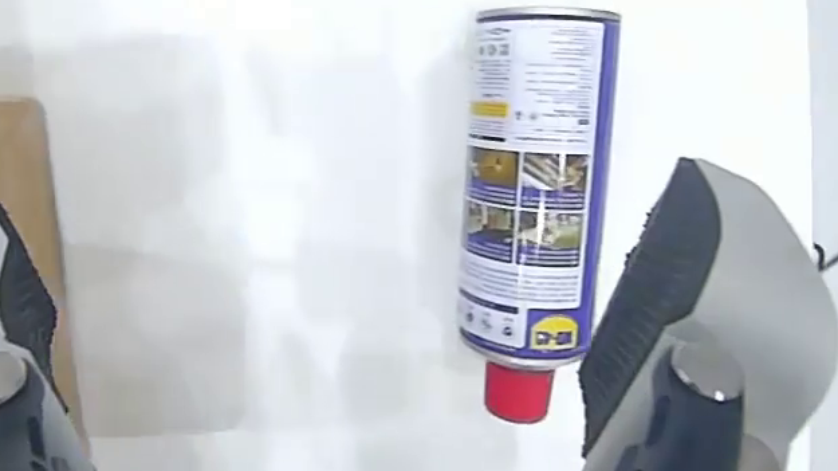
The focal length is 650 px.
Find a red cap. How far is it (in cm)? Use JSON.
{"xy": [516, 395], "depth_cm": 31.2}
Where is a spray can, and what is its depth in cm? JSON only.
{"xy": [541, 120], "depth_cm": 27.5}
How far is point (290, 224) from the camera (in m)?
0.364
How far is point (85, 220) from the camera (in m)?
0.375
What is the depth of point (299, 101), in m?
0.354
